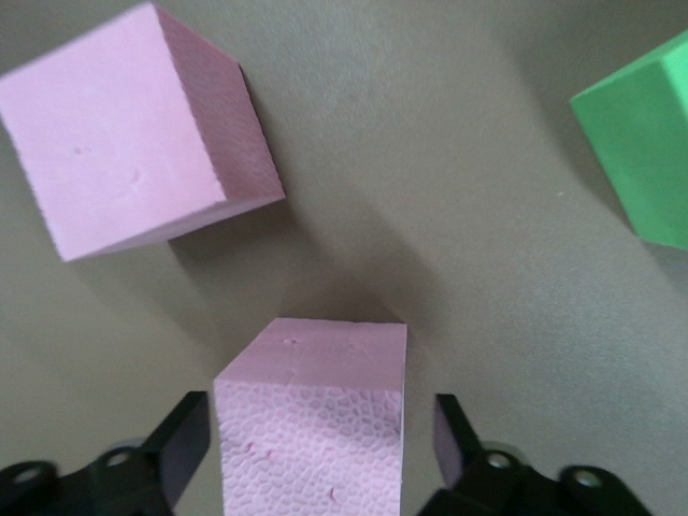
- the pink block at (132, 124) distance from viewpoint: 12.4 centimeters.
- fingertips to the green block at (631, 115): Right 9.6 centimeters, up 11.0 centimeters, back 3.0 centimeters.
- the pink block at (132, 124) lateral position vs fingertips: Left 5.4 centimeters.
